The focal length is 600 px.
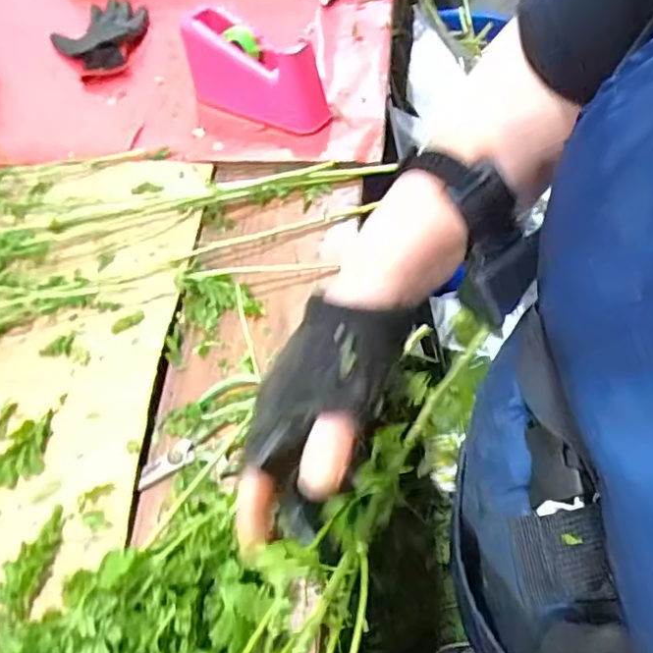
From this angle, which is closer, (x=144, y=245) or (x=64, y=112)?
(x=144, y=245)

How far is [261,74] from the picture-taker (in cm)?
79.5

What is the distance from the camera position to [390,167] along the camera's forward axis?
0.76m

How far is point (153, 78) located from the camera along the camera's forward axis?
921mm

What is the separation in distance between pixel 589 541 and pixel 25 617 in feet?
1.57

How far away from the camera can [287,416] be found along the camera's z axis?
0.32 metres

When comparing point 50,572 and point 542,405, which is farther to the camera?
point 50,572

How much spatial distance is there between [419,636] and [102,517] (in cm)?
77.8

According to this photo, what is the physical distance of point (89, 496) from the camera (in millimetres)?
556

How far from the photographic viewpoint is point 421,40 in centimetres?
115.0

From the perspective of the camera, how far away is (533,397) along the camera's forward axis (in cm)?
27.3

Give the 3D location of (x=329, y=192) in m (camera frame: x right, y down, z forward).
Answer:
(0.007, -0.167, 0.756)

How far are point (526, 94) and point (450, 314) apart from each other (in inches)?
38.38

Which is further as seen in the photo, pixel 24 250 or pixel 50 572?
pixel 24 250

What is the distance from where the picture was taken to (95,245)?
74.8cm

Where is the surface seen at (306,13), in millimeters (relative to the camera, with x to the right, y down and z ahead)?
(-30, -562, 1093)

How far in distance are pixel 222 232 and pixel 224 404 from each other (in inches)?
9.04

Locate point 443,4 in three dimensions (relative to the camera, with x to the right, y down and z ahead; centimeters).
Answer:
(28.7, -77.9, 143.4)

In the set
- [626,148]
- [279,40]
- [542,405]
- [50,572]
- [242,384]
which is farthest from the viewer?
[279,40]

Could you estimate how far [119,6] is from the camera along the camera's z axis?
3.246ft

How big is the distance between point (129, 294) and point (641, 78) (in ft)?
1.93

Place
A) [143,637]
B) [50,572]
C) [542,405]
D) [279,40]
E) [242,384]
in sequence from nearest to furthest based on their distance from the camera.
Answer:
[542,405] < [143,637] < [50,572] < [242,384] < [279,40]

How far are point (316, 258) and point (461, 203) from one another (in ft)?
1.25
